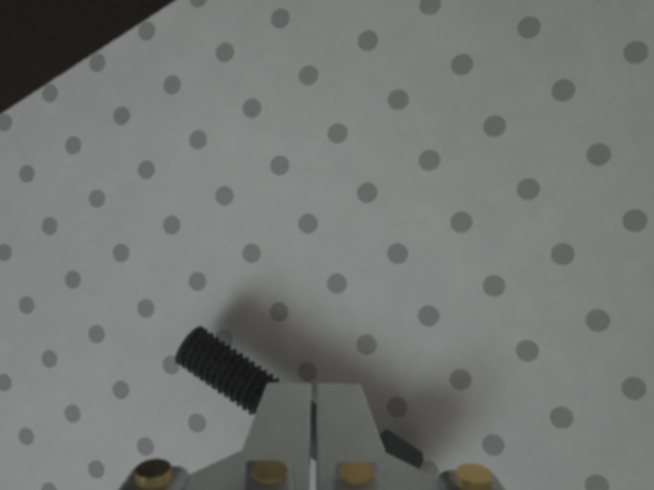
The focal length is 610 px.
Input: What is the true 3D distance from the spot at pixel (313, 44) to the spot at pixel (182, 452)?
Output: 0.195 m.
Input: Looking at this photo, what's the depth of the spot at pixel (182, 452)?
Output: 0.278 m.
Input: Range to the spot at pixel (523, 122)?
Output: 0.250 m.
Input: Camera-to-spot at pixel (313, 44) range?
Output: 0.269 m.
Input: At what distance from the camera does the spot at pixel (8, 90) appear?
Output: 0.841 m.
